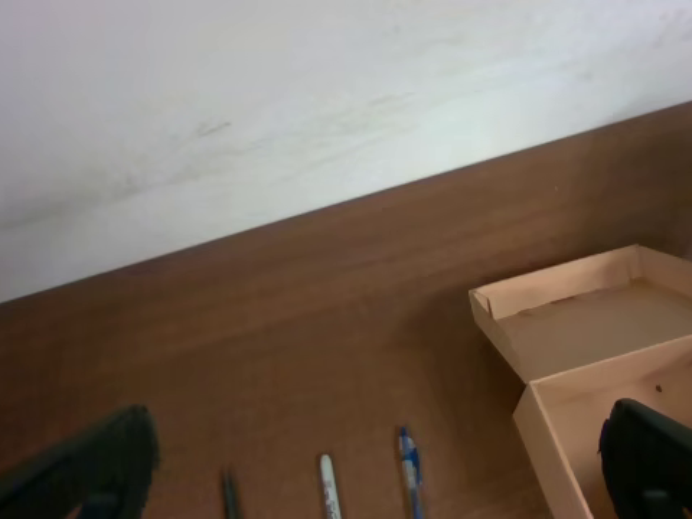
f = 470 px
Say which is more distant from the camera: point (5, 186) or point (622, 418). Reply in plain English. Given point (5, 186) and point (622, 418), the farther one from the lens is point (5, 186).
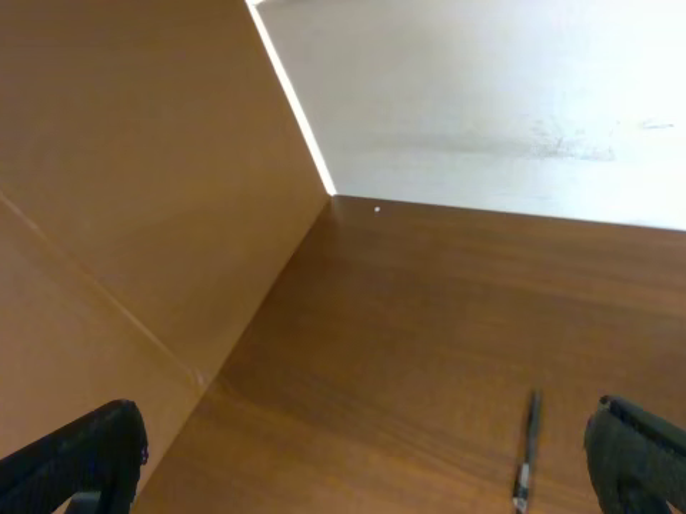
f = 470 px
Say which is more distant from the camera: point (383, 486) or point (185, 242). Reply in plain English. Given point (383, 486) and point (185, 242), the farther one from the lens is point (185, 242).
